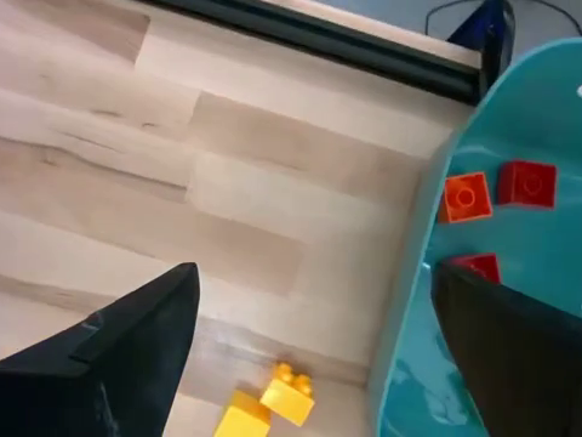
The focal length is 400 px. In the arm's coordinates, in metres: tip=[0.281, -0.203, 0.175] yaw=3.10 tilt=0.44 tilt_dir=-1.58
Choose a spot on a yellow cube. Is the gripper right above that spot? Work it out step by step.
Yellow cube: pixel (256, 416)
Where the gripper would land: (307, 260)
Offset right in the image: about -0.035 m
Offset up in the image: about -0.103 m
Image right, in the arm's axes = (cos(yaw), sin(yaw)) = (cos(3.10), sin(3.10)) = (-0.999, 0.042)
Image up, in the arm's axes = (-sin(yaw), cos(yaw)) = (-0.042, -0.999)
Move = offset right * image right + offset up * image up = -0.035 * (-0.999, 0.042) + (-0.103) * (-0.042, -0.999) = (0.039, 0.101) m
Goal = tip + move = (0.281, -0.203) + (0.039, 0.101) = (0.320, -0.102) m
Length of the move = sqrt(0.039^2 + 0.101^2) = 0.108 m
Lined up (within 0.02 m)? 0.108 >= 0.02, so no
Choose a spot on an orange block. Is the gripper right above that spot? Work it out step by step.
Orange block: pixel (466, 204)
Where the gripper would land: (307, 260)
Offset right in the image: about 0.112 m
Offset up in the image: about 0.040 m
Image right, in the arm's axes = (cos(yaw), sin(yaw)) = (cos(3.10), sin(3.10)) = (-0.999, 0.042)
Image up, in the arm's axes = (-sin(yaw), cos(yaw)) = (-0.042, -0.999)
Move = offset right * image right + offset up * image up = 0.112 * (-0.999, 0.042) + 0.040 * (-0.042, -0.999) = (-0.114, -0.035) m
Goal = tip + move = (0.281, -0.203) + (-0.114, -0.035) = (0.167, -0.238) m
Length of the move = sqrt((-0.114)^2 + (-0.035)^2) = 0.119 m
Lined up (within 0.02 m)? 0.119 >= 0.02, so no
